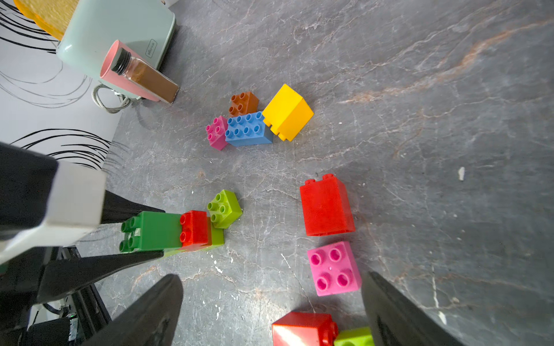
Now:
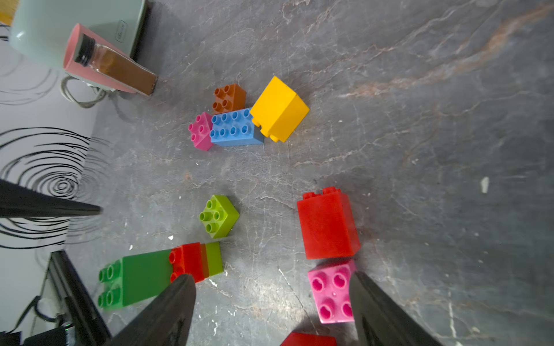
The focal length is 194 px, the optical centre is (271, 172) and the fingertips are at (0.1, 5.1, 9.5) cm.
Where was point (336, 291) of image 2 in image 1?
[332, 265]
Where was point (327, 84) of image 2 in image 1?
[330, 93]
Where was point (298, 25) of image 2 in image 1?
[306, 45]
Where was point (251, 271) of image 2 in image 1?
[255, 257]
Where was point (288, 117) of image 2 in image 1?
[295, 118]
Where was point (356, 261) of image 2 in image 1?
[352, 243]
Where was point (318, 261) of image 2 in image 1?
[317, 242]
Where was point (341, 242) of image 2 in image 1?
[337, 221]
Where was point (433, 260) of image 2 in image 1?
[418, 240]
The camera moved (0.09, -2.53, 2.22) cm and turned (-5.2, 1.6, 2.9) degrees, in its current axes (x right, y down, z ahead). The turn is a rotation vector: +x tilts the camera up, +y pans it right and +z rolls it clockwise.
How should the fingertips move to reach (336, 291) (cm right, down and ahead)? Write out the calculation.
In image 1: (332, 265)
Lens distortion: small
Without the rotation = (332, 265) rotated by (5.2, -1.6, -2.9) degrees = (328, 241)
Disparity in y = 241 − 291 = -50 px
Pixels from centre = 241 − 172 = 69 px
Depth = (focal length × move down − pixels from centre × move ahead) ÷ disparity = (194 × (-2.53) − 69 × 2.22) ÷ (-50) = (-490.82 − 153.18) ÷ (-50) = -644 ÷ (-50) = 12.9 cm
Right of the camera ≈ 4.4 cm
Down from the camera ≈ 7.4 cm
From the fingertips = (right, down, depth) − fingertips = (4.4, 7.4, 12.9) − (0.1, 5.1, 9.5) = (4.3, 2.3, 3.4) cm
If I closed now, would that point be between the fingertips? no
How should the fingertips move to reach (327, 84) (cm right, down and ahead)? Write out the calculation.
In image 1: (330, 93)
Lens distortion: small
Without the rotation = (330, 93) rotated by (5.2, -1.6, -2.9) degrees = (322, 69)
Disparity in y = 69 − 84 = -15 px
Pixels from centre = 69 − 172 = -103 px
Depth = (focal length × move down − pixels from centre × move ahead) ÷ disparity = (194 × (-2.53) − (-103) × 2.22) ÷ (-15) = (-490.82 − (-228.66)) ÷ (-15) = -262.16 ÷ (-15) = 17.5 cm
Right of the camera ≈ 5.1 cm
Down from the camera ≈ -7.4 cm
From the fingertips = (right, down, depth) − fingertips = (5.1, -7.4, 17.5) − (0.1, 5.1, 9.5) = (5.0, -12.5, 8.0) cm
If I closed now, would that point be between the fingertips? no
